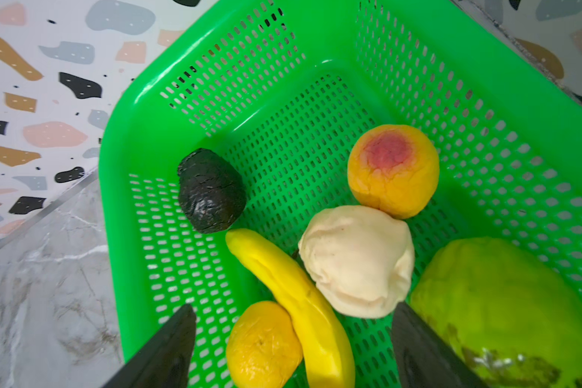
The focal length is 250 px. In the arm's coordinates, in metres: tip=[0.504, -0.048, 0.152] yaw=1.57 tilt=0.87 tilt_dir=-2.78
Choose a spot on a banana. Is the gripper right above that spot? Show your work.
Banana: at (318, 328)
Spot straight below the gripper: (334, 296)
Offset right in the picture ≈ -0.018 m
Offset up in the picture ≈ -0.021 m
Picture right, in the arm's axes = (cos(yaw), sin(yaw)) = (cos(1.57), sin(1.57)) = (0.001, 1.000)
Picture up, in the arm's axes = (-sin(yaw), cos(yaw)) = (-1.000, 0.001)
Move = offset right * picture right + offset up * picture up = -0.018 * (0.001, 1.000) + (-0.021) * (-1.000, 0.001) = (0.021, -0.018) m
New position = tip + move = (0.504, -0.048) + (0.021, -0.018) = (0.525, -0.066) m
Length of the move = sqrt(0.021^2 + (-0.018)^2) = 0.028 m
Lined up (within 0.02 m)? 0.028 >= 0.02, so no
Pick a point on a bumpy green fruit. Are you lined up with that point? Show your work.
Bumpy green fruit: at (503, 310)
Spot straight below the gripper: (334, 296)
Offset right in the picture ≈ 0.079 m
Offset up in the picture ≈ -0.001 m
Picture right, in the arm's axes = (cos(yaw), sin(yaw)) = (cos(1.57), sin(1.57)) = (0.001, 1.000)
Picture up, in the arm's axes = (-sin(yaw), cos(yaw)) = (-1.000, 0.001)
Move = offset right * picture right + offset up * picture up = 0.079 * (0.001, 1.000) + (-0.001) * (-1.000, 0.001) = (0.001, 0.079) m
New position = tip + move = (0.504, -0.048) + (0.001, 0.079) = (0.505, 0.031) m
Length of the move = sqrt(0.001^2 + 0.079^2) = 0.079 m
Lined up (within 0.02 m)? 0.079 >= 0.02, so no
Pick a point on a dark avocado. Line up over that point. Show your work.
Dark avocado: at (213, 195)
Spot straight below the gripper: (334, 296)
Offset right in the picture ≈ -0.101 m
Offset up in the picture ≈ 0.070 m
Picture right, in the arm's axes = (cos(yaw), sin(yaw)) = (cos(1.57), sin(1.57)) = (0.001, 1.000)
Picture up, in the arm's axes = (-sin(yaw), cos(yaw)) = (-1.000, 0.001)
Move = offset right * picture right + offset up * picture up = -0.101 * (0.001, 1.000) + 0.070 * (-1.000, 0.001) = (-0.070, -0.101) m
New position = tip + move = (0.504, -0.048) + (-0.070, -0.101) = (0.434, -0.149) m
Length of the move = sqrt((-0.070)^2 + (-0.101)^2) = 0.123 m
Lined up to begin with (within 0.02 m)? 0.123 >= 0.02, so no
